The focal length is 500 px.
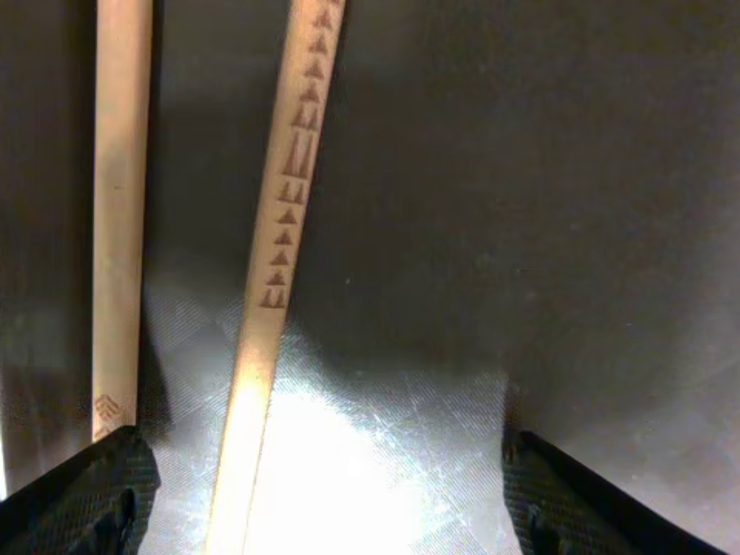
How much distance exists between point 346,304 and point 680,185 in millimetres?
60

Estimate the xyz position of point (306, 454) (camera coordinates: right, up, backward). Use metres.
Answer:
(-0.013, -0.036, -0.102)

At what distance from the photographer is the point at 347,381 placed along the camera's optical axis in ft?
0.320

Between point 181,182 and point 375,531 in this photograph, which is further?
point 375,531

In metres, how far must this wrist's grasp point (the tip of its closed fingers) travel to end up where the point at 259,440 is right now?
0.014

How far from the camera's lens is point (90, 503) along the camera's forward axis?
7.3 centimetres

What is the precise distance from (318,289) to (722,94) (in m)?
0.073

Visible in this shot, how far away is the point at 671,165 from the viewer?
0.087 m

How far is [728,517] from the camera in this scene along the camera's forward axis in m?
0.109

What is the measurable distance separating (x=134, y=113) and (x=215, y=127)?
0.013m

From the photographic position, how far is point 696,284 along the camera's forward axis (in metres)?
0.093

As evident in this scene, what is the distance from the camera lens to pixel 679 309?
0.095m

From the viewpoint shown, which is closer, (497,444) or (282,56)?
(282,56)

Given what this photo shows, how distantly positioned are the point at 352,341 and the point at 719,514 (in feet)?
0.277

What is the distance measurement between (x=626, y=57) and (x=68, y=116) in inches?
3.63

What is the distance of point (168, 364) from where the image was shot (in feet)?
0.313

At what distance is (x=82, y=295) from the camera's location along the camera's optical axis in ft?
0.295

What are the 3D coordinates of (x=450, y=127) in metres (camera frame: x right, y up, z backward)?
(0.013, 0.025, -0.084)

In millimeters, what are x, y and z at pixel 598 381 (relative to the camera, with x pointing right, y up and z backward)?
(43, -20, -99)

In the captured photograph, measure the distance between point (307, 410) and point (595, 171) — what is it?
0.068 metres

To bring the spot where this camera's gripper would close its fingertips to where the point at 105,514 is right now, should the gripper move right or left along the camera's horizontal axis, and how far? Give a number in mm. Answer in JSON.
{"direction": "left", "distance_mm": 34}

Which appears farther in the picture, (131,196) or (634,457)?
(634,457)

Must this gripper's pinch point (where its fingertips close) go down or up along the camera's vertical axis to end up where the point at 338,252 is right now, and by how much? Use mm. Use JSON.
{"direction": "up", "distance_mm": 38}

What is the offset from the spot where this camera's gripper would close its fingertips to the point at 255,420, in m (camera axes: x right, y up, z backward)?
(-0.014, 0.005, -0.004)

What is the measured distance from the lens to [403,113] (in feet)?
0.273
